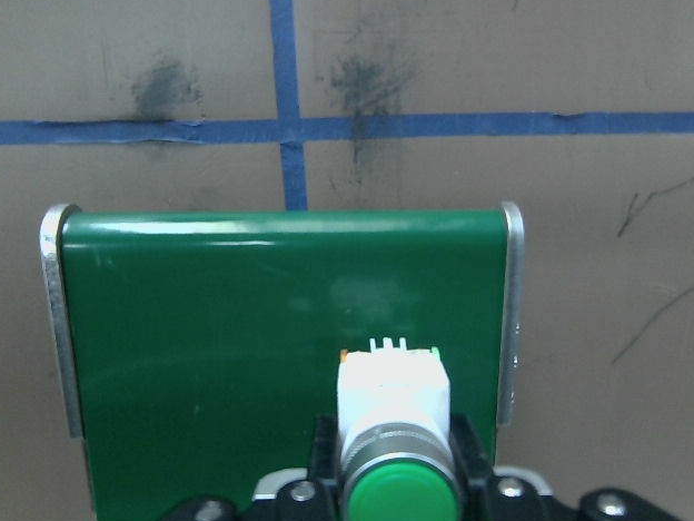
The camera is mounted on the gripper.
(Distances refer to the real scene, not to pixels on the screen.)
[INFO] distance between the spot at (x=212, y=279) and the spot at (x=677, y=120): 22.7 centimeters
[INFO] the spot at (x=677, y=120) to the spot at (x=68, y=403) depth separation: 5.9 centimeters
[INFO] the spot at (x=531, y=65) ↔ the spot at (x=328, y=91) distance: 9.3 centimeters
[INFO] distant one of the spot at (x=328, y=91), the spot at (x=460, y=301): the spot at (x=328, y=91)
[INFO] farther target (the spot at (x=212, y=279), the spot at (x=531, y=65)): the spot at (x=531, y=65)
